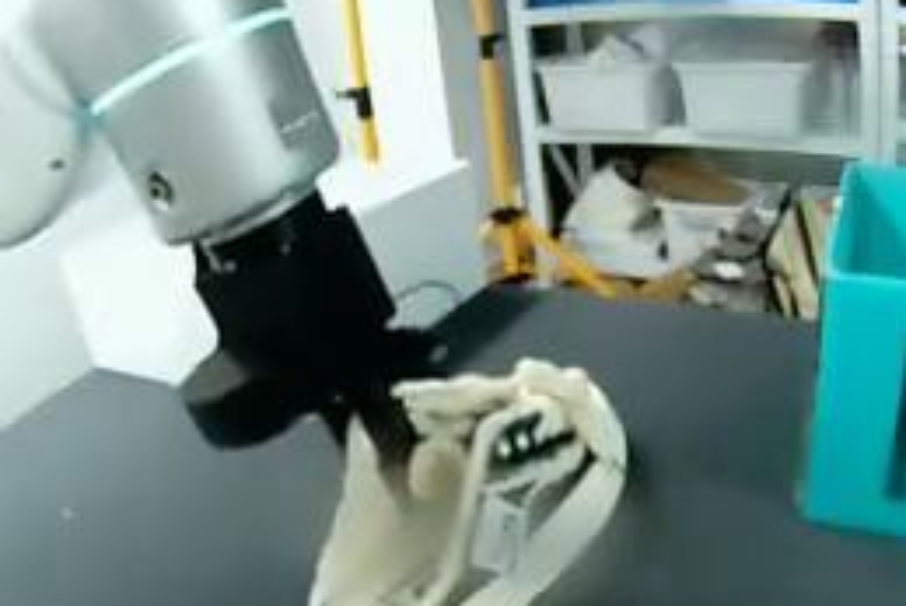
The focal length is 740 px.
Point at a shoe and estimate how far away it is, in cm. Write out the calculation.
Position in the image: (432, 565)
Edges: (350, 430), (533, 598)
Apparent size = sqrt((533 - 350)^2 + (598 - 430)^2) = 248 px
Actual size: about 12.8 cm
Distance from the camera = focal length * actual size / apparent size = 740 * 12.8 / 248 = 38.2 cm
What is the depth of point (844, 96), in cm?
202.9
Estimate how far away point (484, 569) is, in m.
0.353
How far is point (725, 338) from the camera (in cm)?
64.6
